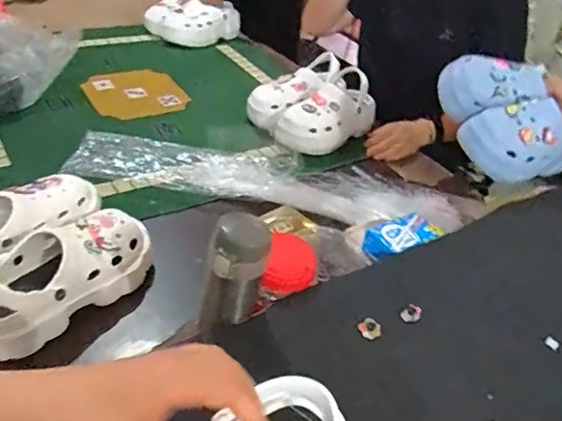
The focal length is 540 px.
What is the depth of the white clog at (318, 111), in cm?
114.4
